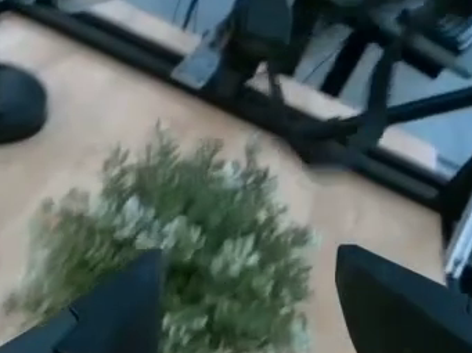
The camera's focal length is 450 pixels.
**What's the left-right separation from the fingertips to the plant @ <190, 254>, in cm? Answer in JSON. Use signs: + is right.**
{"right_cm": -1.8}

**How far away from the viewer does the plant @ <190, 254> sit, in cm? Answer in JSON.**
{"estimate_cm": 21.7}

